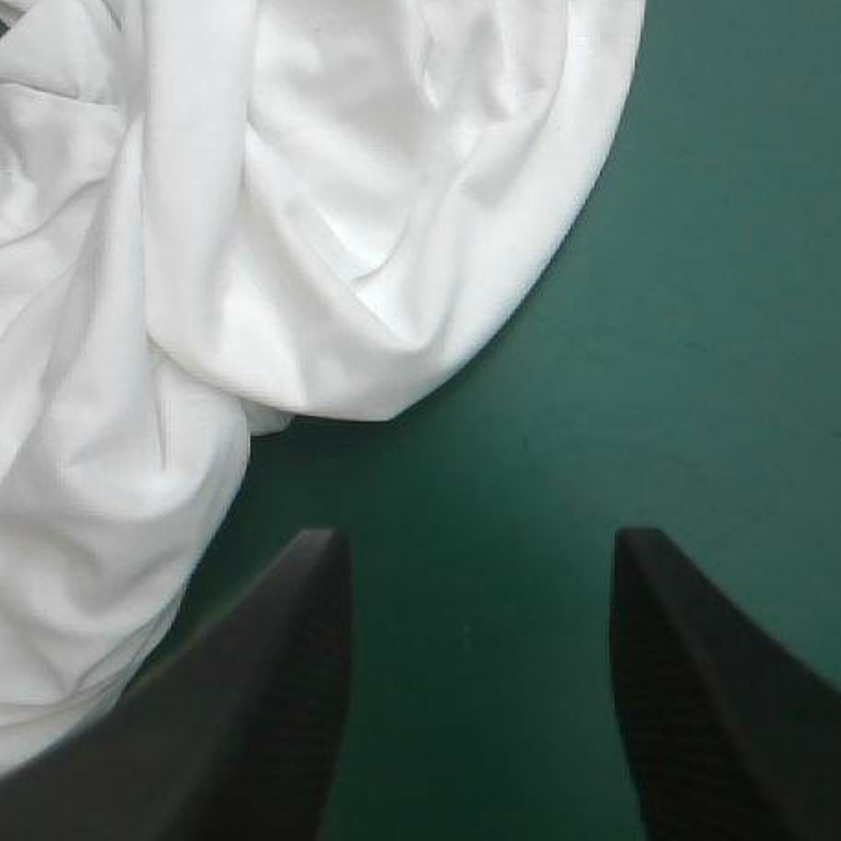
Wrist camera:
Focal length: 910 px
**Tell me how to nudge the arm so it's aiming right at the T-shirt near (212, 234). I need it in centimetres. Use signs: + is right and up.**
-8.6, +0.3

